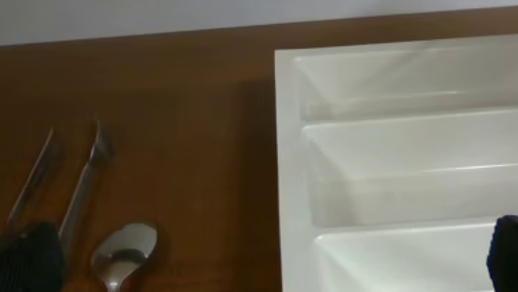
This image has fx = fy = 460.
- How much do the fingers need to go left or right to get in line with the spoon located at (124, 250)? Use mm. Roughly is fine.
- 104 millimetres left
- Along the gripper's forward direction, how far do the fingertips have left to the spoon located at (124, 250)? Use mm. Roughly is fine.
- roughly 153 millimetres
- Seen from my wrist camera, is the spoon located at (124, 250) above or below my line, and how far? Use mm. Roughly is fine.
- 164 millimetres down
